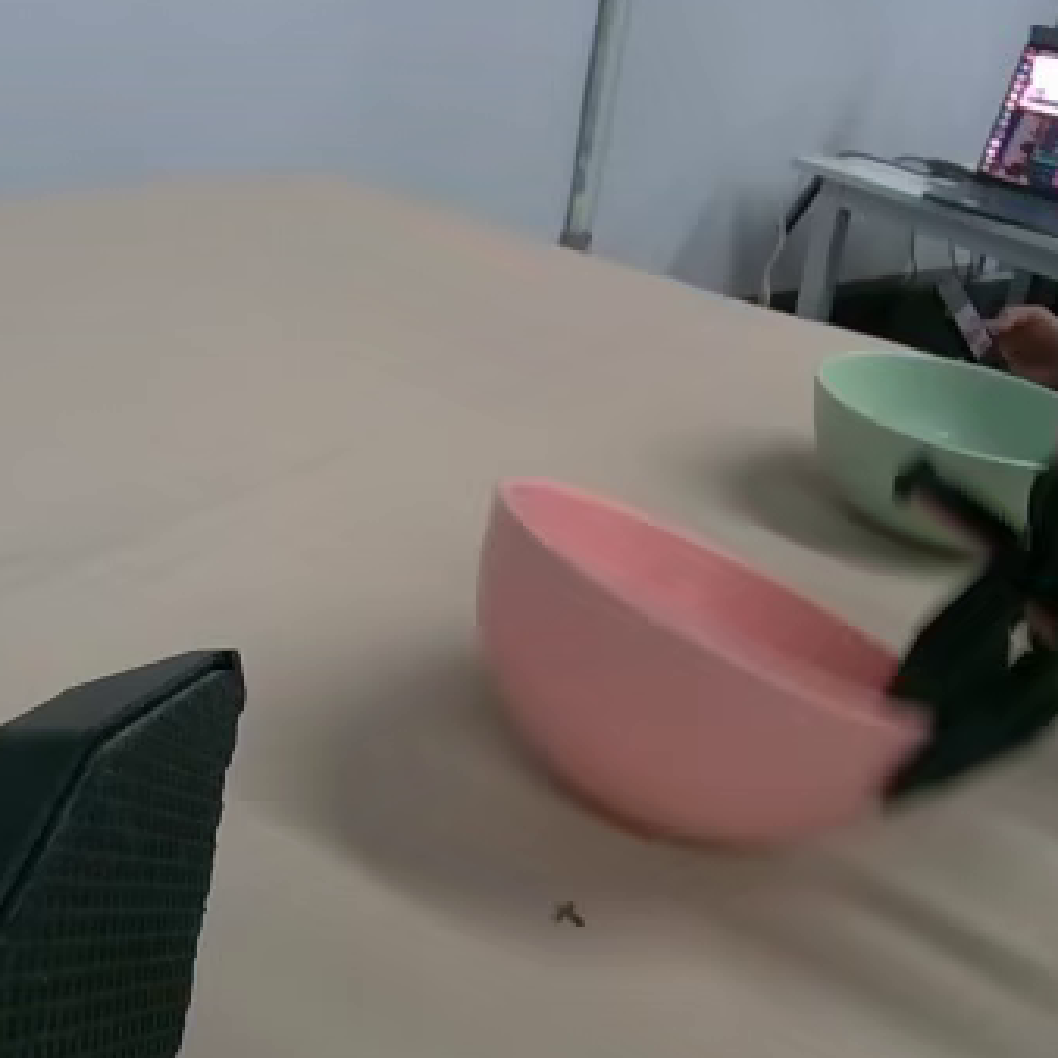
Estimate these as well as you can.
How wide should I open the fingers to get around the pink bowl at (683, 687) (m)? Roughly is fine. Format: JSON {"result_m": 0.10}
